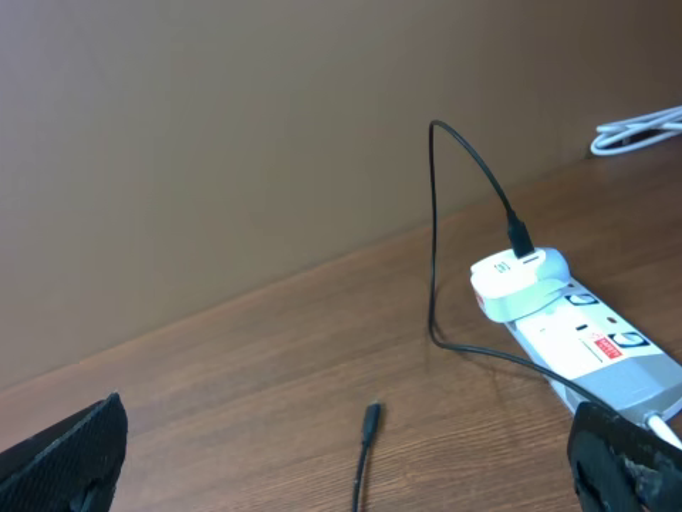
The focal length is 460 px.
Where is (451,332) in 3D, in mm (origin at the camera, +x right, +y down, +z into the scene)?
(98, 67, 407)

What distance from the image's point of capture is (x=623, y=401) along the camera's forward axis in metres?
0.25

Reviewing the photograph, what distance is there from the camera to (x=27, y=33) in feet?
1.70

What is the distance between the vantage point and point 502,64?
55.0 centimetres

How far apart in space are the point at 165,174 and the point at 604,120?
567mm

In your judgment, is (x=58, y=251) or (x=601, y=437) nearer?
(x=601, y=437)

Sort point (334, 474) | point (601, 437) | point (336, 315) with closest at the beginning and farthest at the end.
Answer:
point (601, 437), point (334, 474), point (336, 315)

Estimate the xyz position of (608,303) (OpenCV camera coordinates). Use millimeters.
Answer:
(211, 37, 357)

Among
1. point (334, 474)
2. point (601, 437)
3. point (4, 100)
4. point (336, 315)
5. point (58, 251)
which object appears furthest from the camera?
point (58, 251)

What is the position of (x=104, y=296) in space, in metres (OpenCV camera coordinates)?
(-0.339, 0.058, 0.663)

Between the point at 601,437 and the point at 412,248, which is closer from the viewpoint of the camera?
the point at 601,437

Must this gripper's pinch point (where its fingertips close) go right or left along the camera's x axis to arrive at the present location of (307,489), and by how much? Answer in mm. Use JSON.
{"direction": "left", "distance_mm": 24}

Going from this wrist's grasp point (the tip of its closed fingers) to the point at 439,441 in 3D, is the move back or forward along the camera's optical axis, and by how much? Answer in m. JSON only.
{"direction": "forward", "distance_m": 0.216}

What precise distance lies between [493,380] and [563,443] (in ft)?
0.23

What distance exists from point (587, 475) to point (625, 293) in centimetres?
32.4

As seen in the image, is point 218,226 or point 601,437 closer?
point 601,437

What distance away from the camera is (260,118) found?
567mm

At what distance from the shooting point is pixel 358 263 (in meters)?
0.60

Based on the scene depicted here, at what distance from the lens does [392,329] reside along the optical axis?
1.459 feet

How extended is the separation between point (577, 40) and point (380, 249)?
1.139 feet

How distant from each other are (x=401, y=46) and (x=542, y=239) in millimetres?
275

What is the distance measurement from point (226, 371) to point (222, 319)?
13.4 centimetres

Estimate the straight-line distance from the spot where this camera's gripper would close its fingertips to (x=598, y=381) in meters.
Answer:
0.23

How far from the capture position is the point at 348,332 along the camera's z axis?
0.47m

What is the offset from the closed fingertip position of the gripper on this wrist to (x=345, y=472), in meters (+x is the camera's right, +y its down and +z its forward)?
(0.002, 0.117, 0.226)

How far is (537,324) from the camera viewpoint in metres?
0.33

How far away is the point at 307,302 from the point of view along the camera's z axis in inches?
22.40
